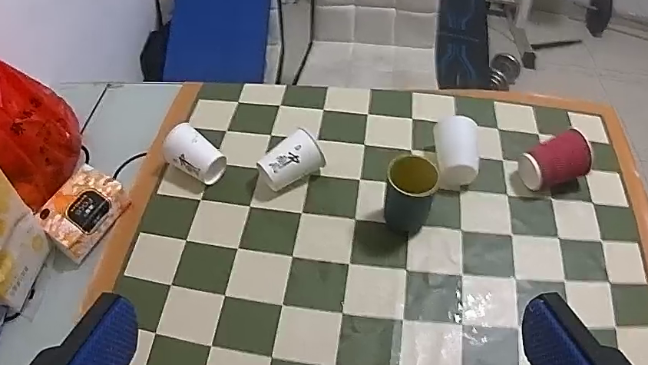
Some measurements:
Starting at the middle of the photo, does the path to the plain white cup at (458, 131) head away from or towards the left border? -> away from
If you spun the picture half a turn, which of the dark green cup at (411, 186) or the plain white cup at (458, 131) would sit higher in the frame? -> the dark green cup
